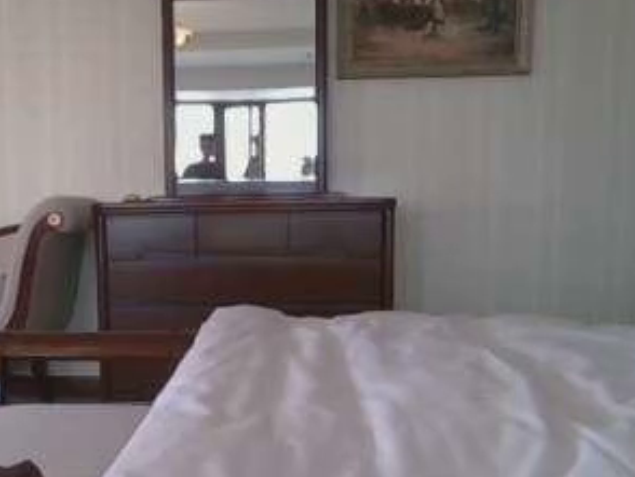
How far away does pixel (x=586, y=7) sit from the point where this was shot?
About 3.83 metres
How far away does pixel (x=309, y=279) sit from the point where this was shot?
About 3.33 metres
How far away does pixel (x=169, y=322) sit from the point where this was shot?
About 3.31 metres
